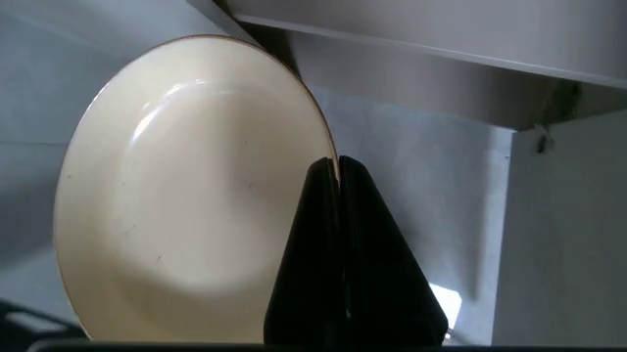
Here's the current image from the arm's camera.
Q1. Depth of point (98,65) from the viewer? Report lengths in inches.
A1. It's about 25.4 in away.

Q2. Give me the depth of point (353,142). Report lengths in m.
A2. Maybe 0.714 m.

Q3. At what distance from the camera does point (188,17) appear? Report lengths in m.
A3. Depth: 0.319 m.

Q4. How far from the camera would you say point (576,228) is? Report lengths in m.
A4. Its depth is about 0.368 m.

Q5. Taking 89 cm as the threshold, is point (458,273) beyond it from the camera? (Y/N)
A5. N.

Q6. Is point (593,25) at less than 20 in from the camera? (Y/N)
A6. Y.

